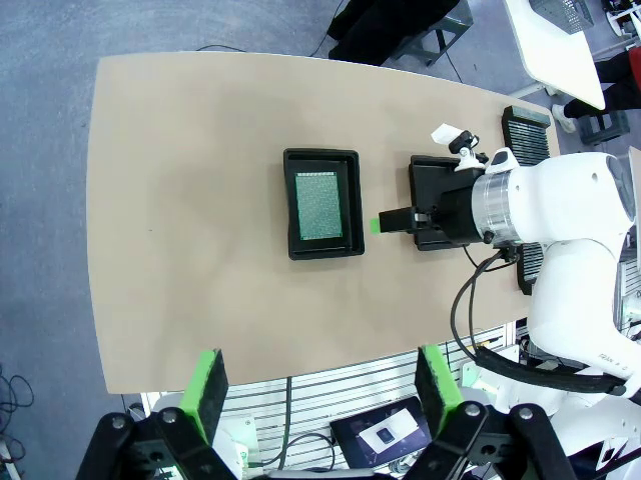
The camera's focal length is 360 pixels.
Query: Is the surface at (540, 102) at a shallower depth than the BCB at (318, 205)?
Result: No
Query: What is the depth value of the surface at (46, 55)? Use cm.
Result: The surface at (46, 55) sits about 111.5 centimeters away.
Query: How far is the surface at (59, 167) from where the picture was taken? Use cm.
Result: I'd estimate 117.1 centimeters.
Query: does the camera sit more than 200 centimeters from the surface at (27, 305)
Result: No
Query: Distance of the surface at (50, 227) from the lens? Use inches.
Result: About 45.7 inches.
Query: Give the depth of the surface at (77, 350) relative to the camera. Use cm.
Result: The surface at (77, 350) sits about 119.4 centimeters away.
